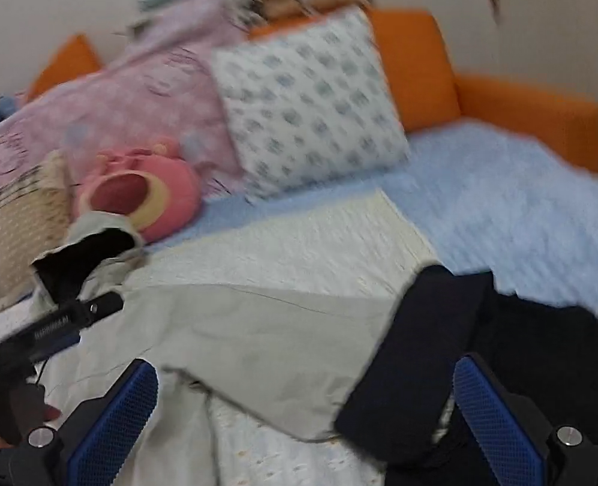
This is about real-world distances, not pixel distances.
Question: Please estimate how far pixel x=104, y=464 lies from pixel x=415, y=98.
Answer: 102.9 centimetres

Question: What depth would a depth sensor at the camera report for pixel x=234, y=195?
Answer: 96.4 centimetres

Question: Does pixel x=60, y=21 sit beyond the 220 centimetres mark from the camera? Return a boolean.
Answer: False

Question: Which object lies further away from the lens, pixel x=104, y=464 or pixel x=399, y=87?
Answer: Pixel x=399, y=87

Question: Figure out whether pixel x=232, y=464 or pixel x=415, y=98 is nearer the camera.
Answer: Pixel x=232, y=464

